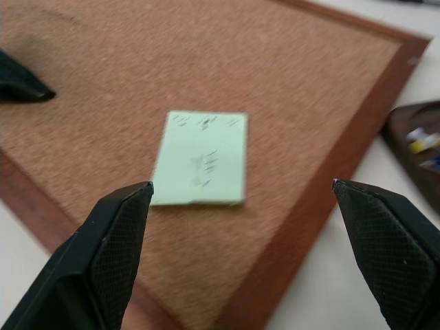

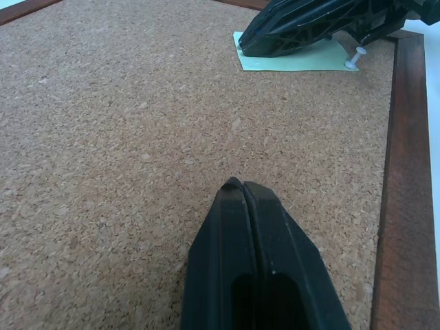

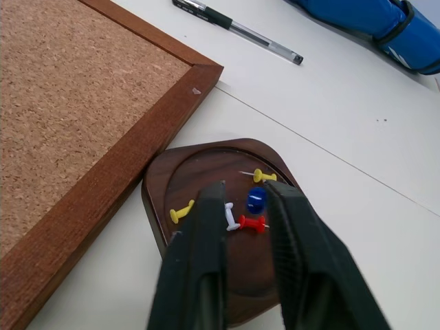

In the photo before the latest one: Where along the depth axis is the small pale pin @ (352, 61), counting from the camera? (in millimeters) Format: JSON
{"answer_mm": 168}
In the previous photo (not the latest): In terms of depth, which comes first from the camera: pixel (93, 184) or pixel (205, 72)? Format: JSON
{"answer": "pixel (93, 184)"}
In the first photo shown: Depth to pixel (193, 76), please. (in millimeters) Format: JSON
{"answer_mm": 196}
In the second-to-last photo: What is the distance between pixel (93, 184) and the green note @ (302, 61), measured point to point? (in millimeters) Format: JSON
{"answer_mm": 143}
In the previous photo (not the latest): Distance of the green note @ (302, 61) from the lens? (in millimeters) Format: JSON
{"answer_mm": 172}
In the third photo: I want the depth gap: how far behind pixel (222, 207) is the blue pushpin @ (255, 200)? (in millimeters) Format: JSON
{"answer_mm": 72}
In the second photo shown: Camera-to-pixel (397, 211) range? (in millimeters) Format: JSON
{"answer_mm": 103}
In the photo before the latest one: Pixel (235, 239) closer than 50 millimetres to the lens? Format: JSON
{"answer": false}
